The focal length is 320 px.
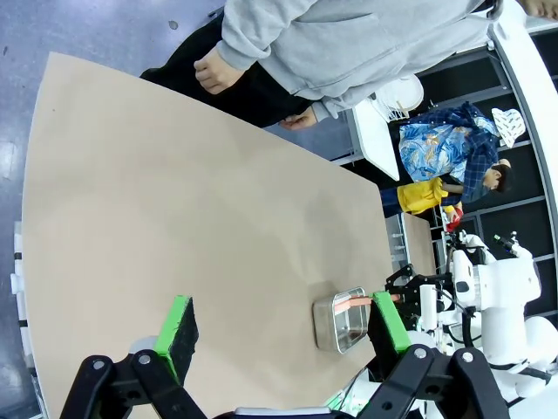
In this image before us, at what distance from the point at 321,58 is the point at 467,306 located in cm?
54.3

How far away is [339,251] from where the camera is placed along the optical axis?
805mm

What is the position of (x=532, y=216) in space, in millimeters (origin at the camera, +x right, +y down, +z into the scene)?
(3089, 20, 2974)

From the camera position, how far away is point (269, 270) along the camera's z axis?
21.88 inches

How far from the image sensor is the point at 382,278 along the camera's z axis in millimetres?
1056

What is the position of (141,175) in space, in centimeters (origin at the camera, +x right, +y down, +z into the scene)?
(-17.6, -5.1, 38.0)

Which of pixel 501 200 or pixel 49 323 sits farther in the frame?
pixel 501 200

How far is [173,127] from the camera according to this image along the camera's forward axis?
43.6 centimetres

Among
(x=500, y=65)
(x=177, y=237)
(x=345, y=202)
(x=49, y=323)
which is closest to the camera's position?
(x=49, y=323)

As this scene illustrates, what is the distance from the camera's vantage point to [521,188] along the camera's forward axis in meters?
3.073

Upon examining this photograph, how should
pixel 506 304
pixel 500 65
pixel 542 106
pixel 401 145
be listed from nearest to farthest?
pixel 506 304, pixel 401 145, pixel 542 106, pixel 500 65

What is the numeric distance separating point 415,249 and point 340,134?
1.687m

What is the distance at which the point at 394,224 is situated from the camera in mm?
2093

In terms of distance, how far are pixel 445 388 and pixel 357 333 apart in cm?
69.1

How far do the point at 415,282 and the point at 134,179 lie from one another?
50.6 centimetres

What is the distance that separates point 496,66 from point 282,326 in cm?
464.9

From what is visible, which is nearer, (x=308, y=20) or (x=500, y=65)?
(x=308, y=20)

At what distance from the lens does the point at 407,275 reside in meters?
0.575

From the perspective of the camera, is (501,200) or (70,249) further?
(501,200)

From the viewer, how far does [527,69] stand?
2.890 metres

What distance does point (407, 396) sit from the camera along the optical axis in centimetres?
7.6

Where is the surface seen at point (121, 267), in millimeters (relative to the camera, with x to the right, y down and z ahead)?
(-181, 61, 332)

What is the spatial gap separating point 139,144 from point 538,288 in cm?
70.0
